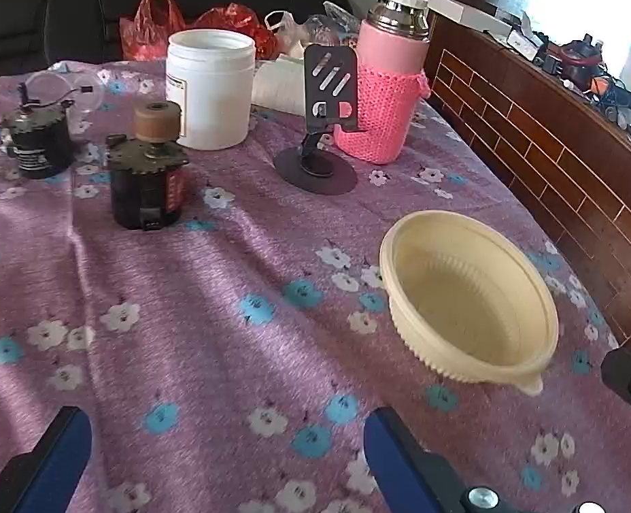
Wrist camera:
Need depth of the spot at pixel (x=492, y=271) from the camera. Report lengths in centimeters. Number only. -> 33.0
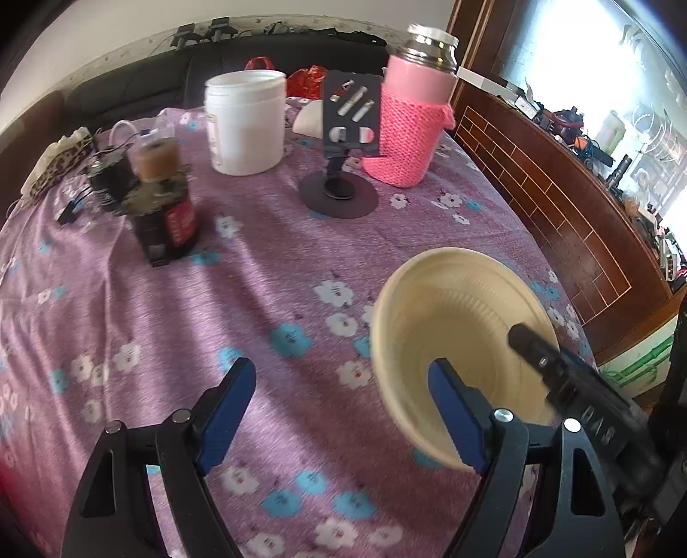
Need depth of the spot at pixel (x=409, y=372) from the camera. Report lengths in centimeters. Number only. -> 16.7
